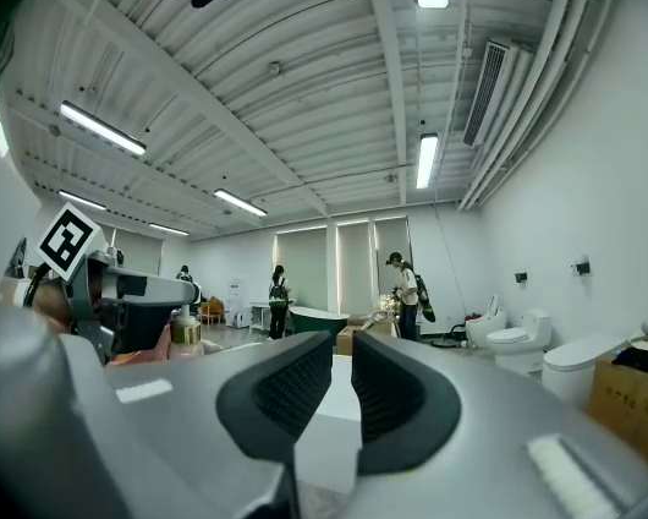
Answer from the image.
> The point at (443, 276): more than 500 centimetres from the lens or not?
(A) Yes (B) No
B
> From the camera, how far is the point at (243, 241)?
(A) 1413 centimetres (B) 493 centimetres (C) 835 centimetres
B
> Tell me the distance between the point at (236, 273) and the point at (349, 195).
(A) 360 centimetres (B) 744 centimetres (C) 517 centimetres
A
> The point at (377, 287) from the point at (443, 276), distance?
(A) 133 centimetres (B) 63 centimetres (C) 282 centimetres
A
